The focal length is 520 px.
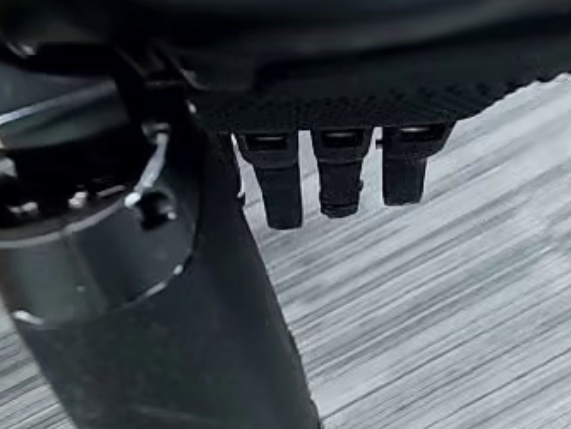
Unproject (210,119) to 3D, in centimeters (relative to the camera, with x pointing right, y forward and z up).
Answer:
(-0.9, 6.2, 1.1)

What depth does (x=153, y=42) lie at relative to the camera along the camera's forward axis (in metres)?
0.05

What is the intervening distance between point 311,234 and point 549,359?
0.949ft

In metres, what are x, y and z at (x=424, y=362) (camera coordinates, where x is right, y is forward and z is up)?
(0.150, 0.545, -0.160)

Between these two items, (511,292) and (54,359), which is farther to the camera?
(511,292)

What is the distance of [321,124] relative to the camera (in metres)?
0.06

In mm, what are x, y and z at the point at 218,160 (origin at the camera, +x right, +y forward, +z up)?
(-8, 66, 7)

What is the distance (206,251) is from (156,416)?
0.081ft

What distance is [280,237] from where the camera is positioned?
1.925 ft

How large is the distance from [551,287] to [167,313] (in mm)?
590

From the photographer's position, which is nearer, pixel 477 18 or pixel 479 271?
pixel 477 18

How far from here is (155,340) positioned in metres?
0.06

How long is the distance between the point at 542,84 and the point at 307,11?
26.23 inches

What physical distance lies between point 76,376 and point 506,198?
595 mm

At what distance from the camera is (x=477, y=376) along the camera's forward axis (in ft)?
1.77

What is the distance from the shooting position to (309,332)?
55.8 centimetres

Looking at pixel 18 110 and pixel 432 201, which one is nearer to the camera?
pixel 18 110

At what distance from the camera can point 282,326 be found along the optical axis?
80mm

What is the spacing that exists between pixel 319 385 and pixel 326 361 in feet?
0.09

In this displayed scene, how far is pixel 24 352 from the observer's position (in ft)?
1.85

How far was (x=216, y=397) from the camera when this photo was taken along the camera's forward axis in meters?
0.07
